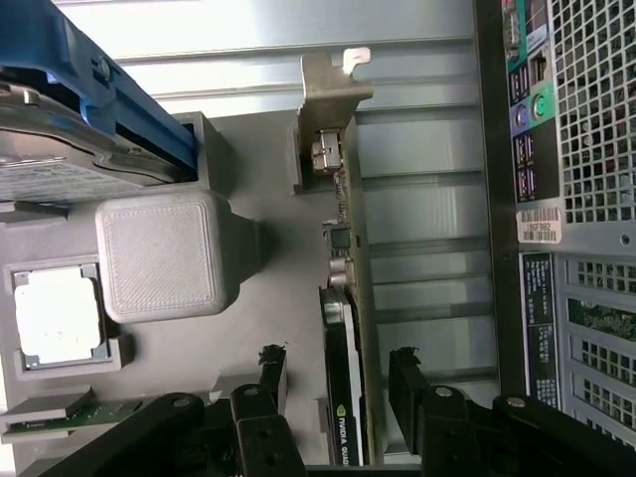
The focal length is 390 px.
Where in the image do you see the gpu, and how far from the camera (in cm)? Format: JSON

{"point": [343, 416], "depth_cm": 15.3}

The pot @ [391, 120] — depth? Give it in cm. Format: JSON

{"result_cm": null}

